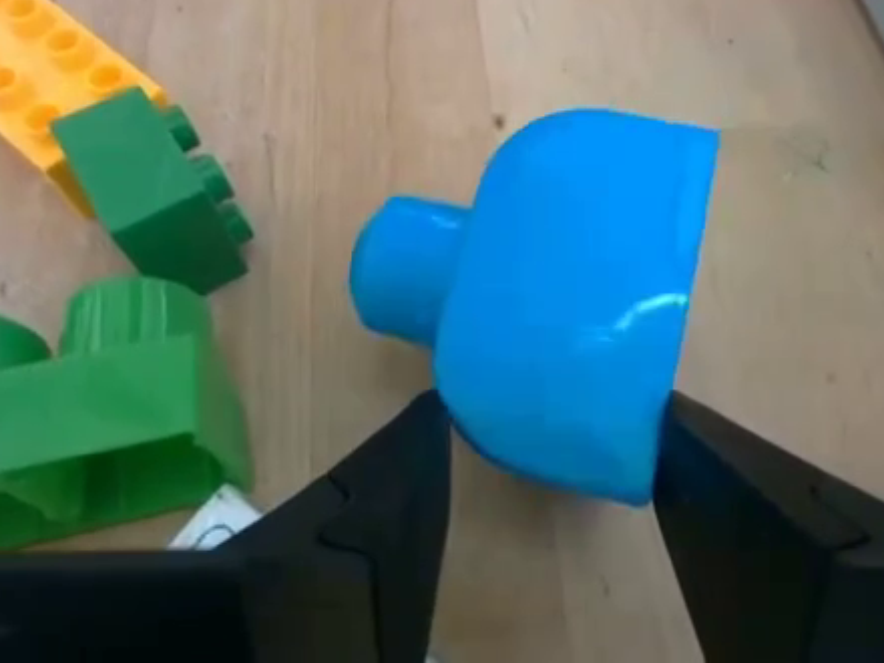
**Would a gripper entering from the left border of the photo reach the small green brick located at <161, 193> sooner than one entering from the right border?
A. yes
B. no**
A.

**After spinning the image a full circle, would the small green brick located at <161, 193> lie right or left of centre?
A. right
B. left**
B.

